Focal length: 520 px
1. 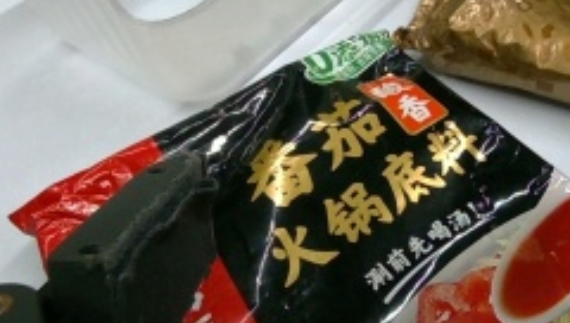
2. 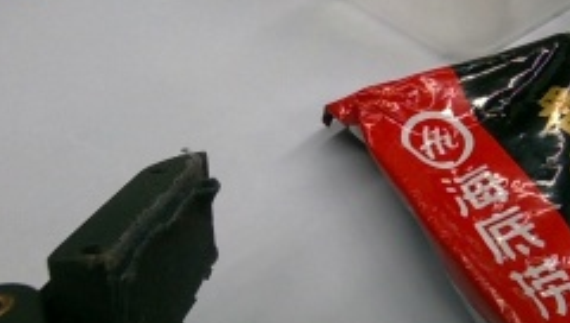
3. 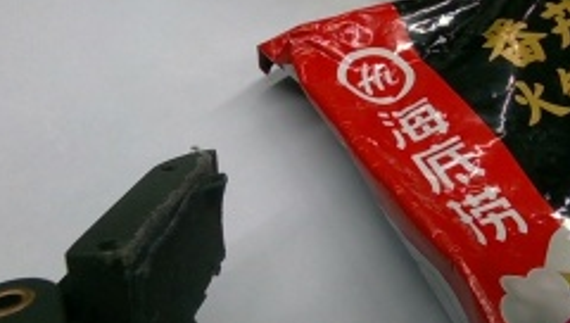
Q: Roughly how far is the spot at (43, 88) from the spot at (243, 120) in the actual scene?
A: ~95 mm
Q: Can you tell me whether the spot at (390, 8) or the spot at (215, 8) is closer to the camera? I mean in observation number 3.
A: the spot at (390, 8)
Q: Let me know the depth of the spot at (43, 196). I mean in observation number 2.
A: ~229 mm
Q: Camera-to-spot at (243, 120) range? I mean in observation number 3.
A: ~206 mm
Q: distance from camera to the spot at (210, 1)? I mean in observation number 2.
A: ~332 mm
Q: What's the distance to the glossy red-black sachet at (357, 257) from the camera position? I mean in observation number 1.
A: ~147 mm
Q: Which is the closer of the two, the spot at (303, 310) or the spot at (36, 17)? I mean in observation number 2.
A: the spot at (303, 310)
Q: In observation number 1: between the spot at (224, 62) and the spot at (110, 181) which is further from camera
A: the spot at (224, 62)
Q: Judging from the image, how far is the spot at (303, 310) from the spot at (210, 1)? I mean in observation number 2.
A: ~225 mm
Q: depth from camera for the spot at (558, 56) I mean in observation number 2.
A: ~197 mm
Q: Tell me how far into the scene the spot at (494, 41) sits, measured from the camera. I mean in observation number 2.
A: ~251 mm
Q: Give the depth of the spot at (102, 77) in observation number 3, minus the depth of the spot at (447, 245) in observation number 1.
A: 94 mm
